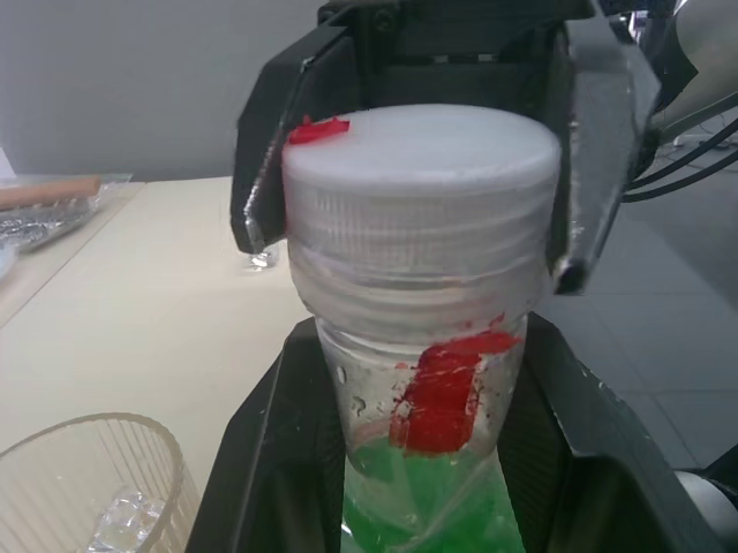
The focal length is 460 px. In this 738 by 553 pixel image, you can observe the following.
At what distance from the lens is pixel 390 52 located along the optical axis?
10.3cm

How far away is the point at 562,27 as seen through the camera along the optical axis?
0.086 m

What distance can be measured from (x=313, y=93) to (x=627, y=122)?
0.158 feet

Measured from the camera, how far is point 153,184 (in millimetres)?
599

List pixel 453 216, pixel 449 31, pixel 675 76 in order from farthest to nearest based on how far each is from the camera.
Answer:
pixel 675 76
pixel 449 31
pixel 453 216

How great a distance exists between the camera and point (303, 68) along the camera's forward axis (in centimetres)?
7.4

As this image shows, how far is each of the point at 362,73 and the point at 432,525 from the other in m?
0.095

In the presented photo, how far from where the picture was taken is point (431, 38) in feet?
0.328

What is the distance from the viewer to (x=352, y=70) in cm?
10.0

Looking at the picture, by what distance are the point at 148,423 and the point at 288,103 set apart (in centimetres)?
13.0

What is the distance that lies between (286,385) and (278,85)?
0.151 ft

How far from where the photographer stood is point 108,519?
164 mm

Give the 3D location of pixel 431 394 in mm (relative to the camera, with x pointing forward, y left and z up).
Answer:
(59, -8, -15)

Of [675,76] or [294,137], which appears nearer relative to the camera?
[294,137]

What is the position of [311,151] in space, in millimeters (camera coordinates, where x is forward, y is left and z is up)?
(58, 7, 16)

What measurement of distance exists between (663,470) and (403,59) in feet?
0.305

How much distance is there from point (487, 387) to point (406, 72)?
0.252 ft

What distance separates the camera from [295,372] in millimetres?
67

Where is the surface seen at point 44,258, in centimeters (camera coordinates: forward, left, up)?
(43.6, 31.4, 1.7)

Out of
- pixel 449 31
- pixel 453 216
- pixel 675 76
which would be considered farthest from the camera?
pixel 675 76

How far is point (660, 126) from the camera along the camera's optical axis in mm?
262

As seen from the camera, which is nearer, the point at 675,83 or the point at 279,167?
the point at 279,167
